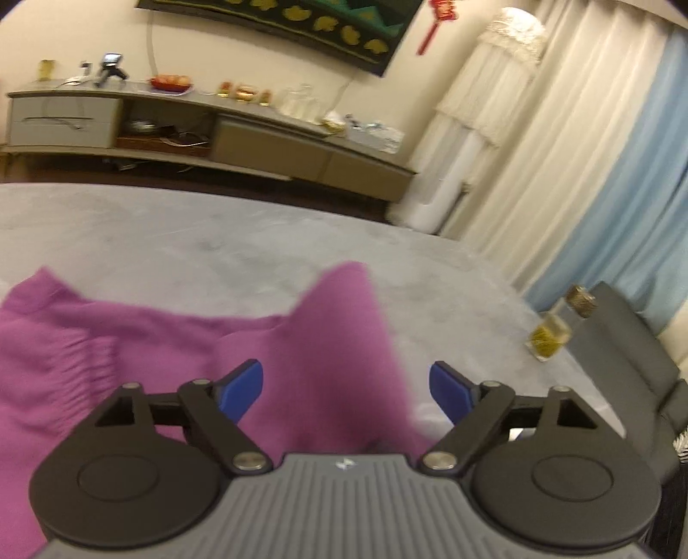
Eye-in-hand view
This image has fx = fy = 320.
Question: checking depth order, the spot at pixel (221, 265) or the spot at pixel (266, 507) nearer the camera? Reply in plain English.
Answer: The spot at pixel (266, 507) is closer to the camera.

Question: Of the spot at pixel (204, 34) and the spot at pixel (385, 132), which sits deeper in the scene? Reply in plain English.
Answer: The spot at pixel (385, 132) is farther.

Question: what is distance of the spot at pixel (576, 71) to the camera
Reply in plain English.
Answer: It's about 4.0 ft away.

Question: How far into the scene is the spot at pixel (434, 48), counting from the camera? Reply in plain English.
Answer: Its depth is about 5.2 ft.

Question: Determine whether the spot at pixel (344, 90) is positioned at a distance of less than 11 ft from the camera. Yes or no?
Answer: Yes.

